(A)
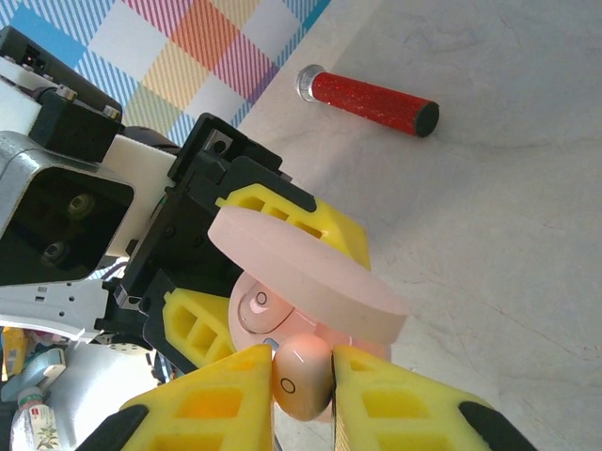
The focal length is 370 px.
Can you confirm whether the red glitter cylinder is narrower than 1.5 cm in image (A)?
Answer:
No.
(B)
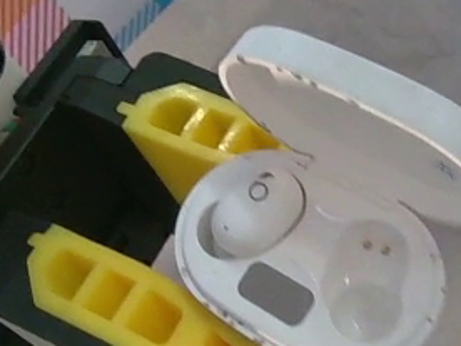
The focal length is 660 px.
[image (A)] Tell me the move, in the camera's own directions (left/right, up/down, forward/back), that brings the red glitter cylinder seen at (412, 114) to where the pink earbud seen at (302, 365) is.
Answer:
Left: 11.9 cm, down: 14.7 cm, back: 30.1 cm.
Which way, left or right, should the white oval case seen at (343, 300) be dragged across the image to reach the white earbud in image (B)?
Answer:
Left.
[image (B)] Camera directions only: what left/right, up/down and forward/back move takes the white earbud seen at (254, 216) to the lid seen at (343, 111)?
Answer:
Right: 1.4 cm, up: 1.7 cm, back: 2.5 cm.
